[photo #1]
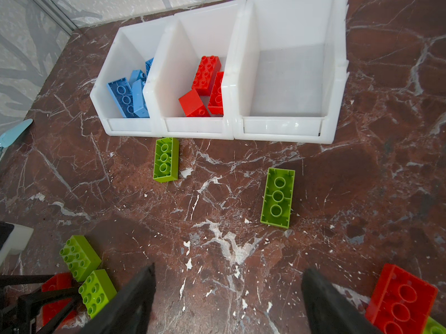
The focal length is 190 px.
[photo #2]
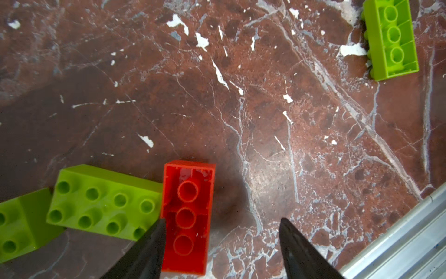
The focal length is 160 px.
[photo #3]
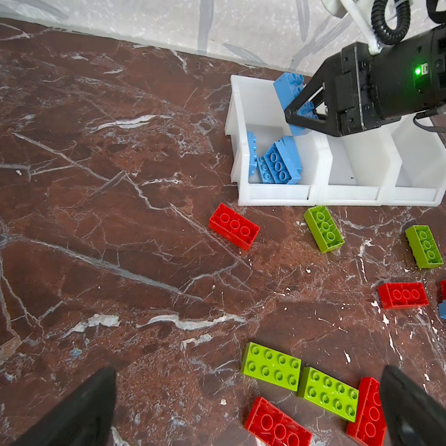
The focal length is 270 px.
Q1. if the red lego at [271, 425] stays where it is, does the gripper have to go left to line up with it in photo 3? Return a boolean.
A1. False

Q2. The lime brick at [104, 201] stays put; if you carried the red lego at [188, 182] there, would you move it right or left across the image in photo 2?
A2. Left

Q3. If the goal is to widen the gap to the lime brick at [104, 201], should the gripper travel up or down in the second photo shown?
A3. Down

